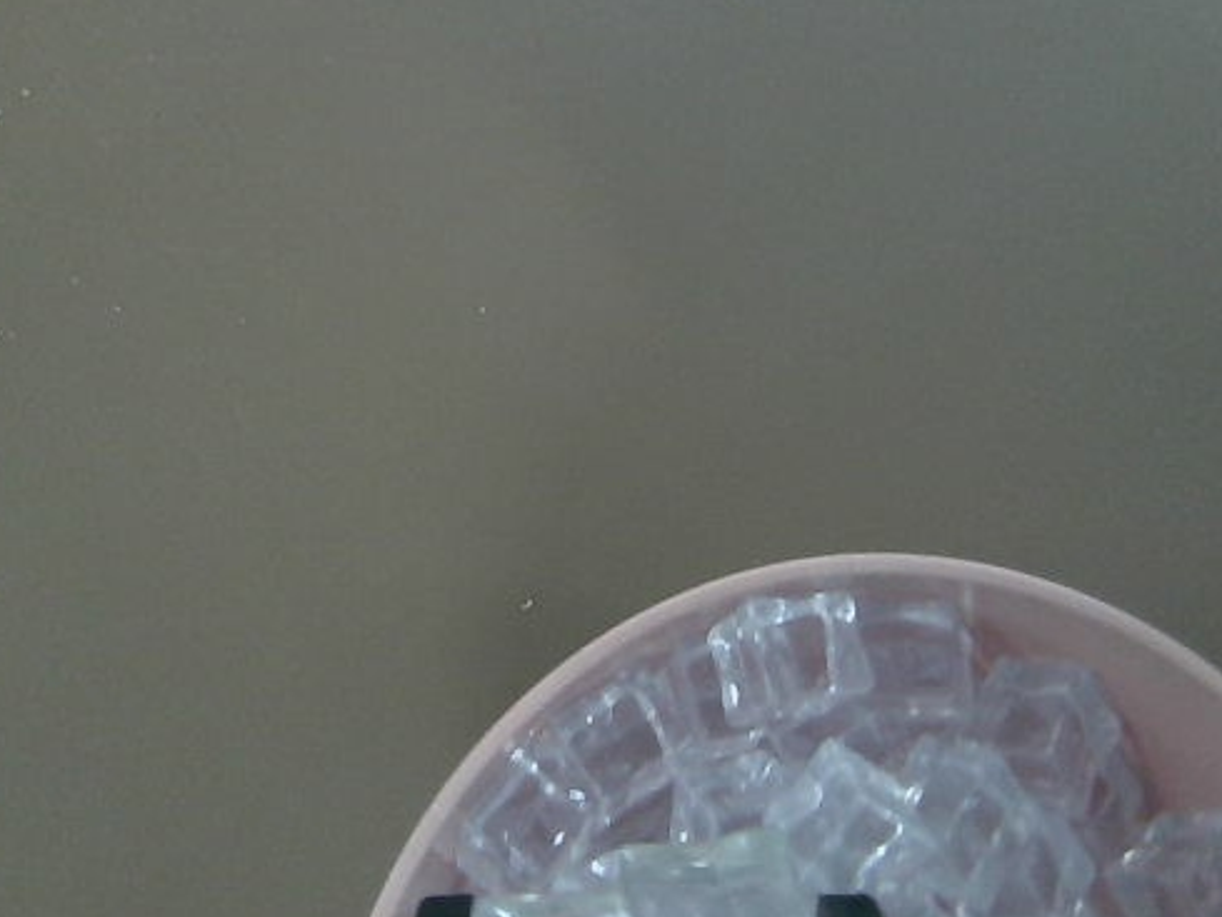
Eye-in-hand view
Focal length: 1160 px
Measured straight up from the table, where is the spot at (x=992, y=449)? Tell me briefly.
The spot at (x=992, y=449) is 0.0 cm above the table.
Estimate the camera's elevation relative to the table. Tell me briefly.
The lens's height over the table is 30.8 cm.
